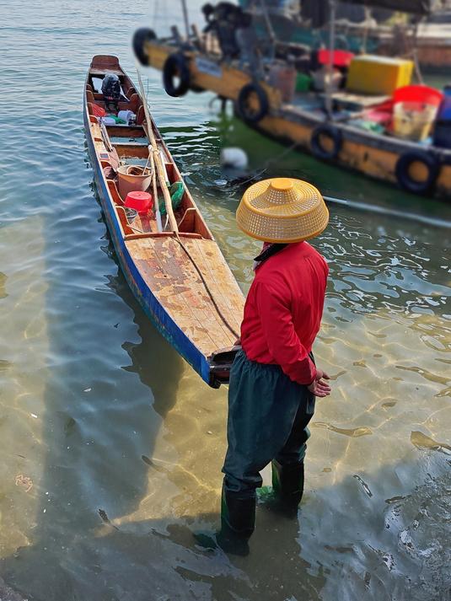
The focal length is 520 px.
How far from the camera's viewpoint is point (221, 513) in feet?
11.6

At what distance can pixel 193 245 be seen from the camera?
18.0 feet

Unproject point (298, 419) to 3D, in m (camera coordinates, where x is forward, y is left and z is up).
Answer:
(3.12, -0.44, -0.71)

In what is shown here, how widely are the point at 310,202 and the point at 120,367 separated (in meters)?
3.19

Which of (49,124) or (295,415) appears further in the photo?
(49,124)

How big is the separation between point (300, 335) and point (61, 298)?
4.02m

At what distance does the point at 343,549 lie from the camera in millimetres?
3533

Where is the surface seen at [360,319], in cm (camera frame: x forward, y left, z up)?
(569, -148, -20)

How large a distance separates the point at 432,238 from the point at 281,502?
108 inches

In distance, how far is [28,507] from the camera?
3719mm

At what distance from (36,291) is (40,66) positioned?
46.6 ft

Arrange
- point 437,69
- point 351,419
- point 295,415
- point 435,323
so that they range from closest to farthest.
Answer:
point 437,69 → point 295,415 → point 351,419 → point 435,323

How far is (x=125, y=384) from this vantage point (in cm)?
487

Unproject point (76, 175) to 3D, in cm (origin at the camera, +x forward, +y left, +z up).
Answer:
(952, 273, 229)

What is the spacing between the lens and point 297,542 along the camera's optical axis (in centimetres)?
357

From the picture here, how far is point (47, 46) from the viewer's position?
65.8 ft

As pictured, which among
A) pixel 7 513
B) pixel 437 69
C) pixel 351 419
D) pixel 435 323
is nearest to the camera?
pixel 437 69

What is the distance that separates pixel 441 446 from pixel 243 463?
82.4 inches

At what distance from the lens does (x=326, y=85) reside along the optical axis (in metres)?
1.32

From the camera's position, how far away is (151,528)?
3.63 m

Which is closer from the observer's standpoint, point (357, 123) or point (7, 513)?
point (357, 123)

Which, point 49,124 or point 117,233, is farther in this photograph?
point 49,124

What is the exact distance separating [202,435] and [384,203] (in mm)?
3284
